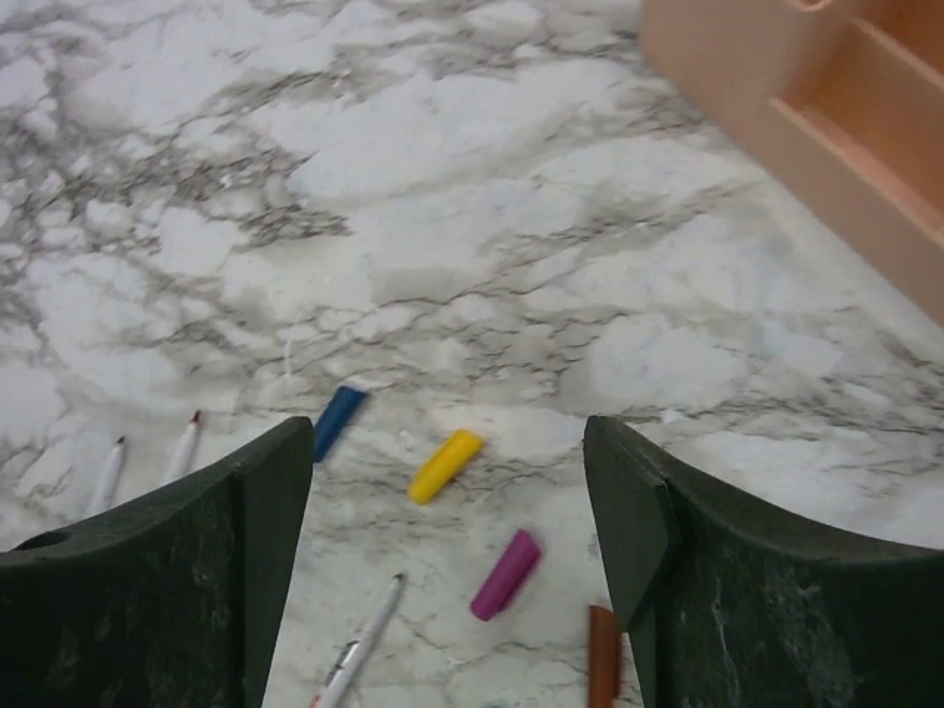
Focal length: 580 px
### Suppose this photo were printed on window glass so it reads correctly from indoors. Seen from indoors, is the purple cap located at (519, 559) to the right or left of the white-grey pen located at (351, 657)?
right

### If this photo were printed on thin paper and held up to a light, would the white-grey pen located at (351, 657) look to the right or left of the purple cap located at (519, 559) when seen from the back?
right

